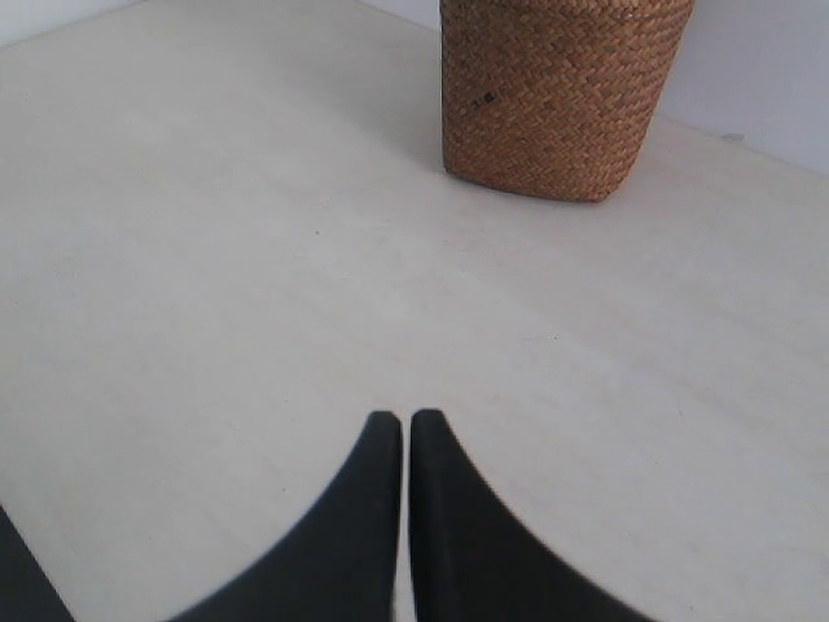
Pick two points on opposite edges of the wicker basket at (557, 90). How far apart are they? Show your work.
Real size ≈ 17.6 cm
Edges: (442, 101), (657, 101)
Size in pixels = 657 - 442 = 215 px
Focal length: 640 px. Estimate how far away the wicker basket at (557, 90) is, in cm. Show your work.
Depth = focal length * real size / size in pixels = 640 * 17.6 / 215 = 52.4 cm
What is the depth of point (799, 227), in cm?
54.5
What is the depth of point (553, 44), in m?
0.461
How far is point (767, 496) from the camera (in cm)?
37.5
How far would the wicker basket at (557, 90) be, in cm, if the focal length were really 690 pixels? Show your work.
Depth = focal length * real size / size in pixels = 690 * 17.6 / 215 = 56.5 cm
